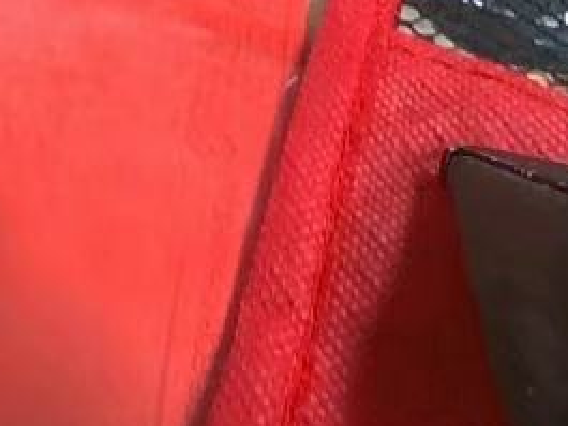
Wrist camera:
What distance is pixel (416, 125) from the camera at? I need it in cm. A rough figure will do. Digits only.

12

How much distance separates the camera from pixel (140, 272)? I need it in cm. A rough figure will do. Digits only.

10

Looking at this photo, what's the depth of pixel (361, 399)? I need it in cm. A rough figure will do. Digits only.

10

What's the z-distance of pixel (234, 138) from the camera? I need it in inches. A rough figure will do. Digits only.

4

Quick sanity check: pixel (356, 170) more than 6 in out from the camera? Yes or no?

No.

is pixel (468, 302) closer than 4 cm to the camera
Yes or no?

No.

